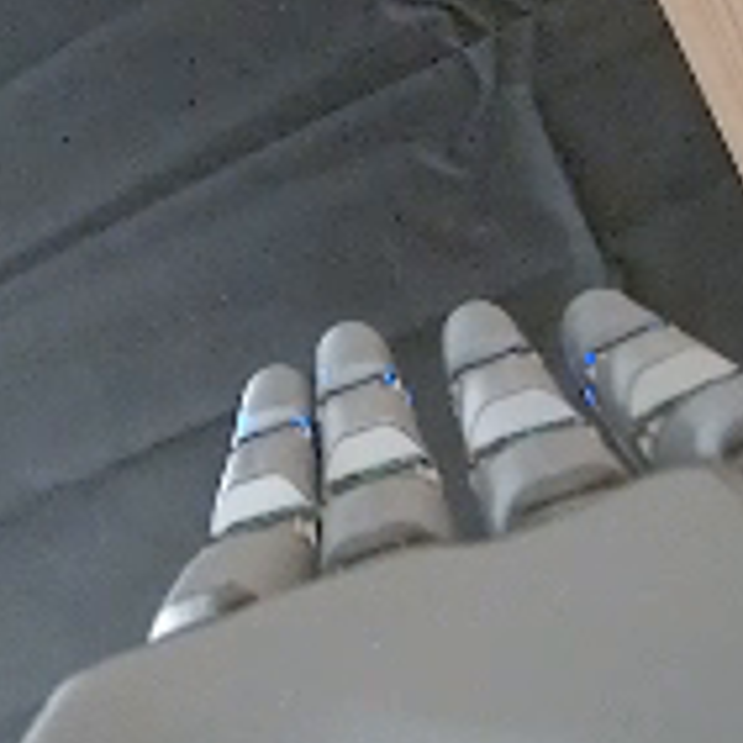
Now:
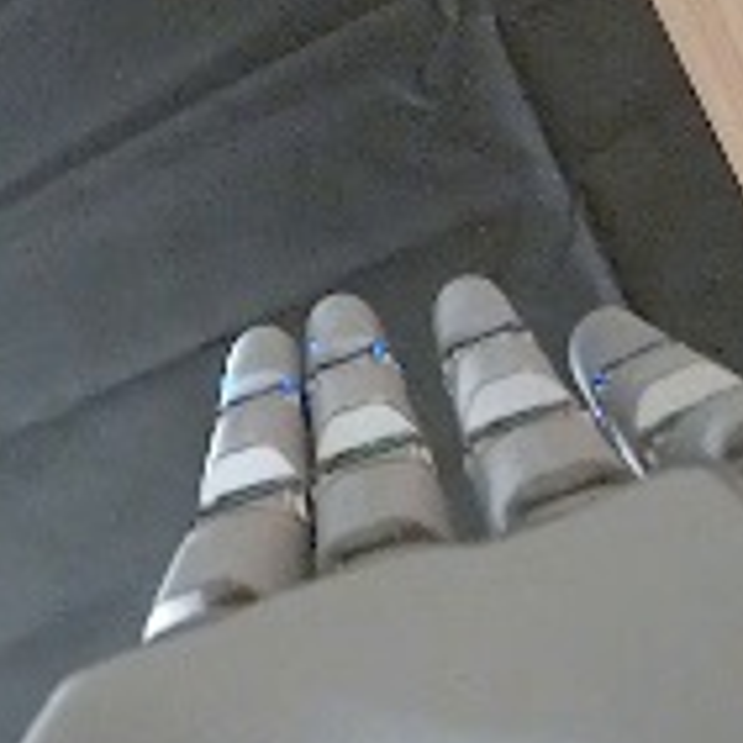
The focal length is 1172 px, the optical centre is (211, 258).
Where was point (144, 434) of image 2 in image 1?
[167, 498]
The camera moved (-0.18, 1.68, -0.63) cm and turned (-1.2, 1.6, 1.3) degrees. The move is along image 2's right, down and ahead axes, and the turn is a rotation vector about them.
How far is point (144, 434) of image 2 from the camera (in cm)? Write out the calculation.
Same point in image 1: (167, 498)
Lens distortion: small, but non-square pixels can throw off triangulation
Estimated depth ≈ 57.4 cm
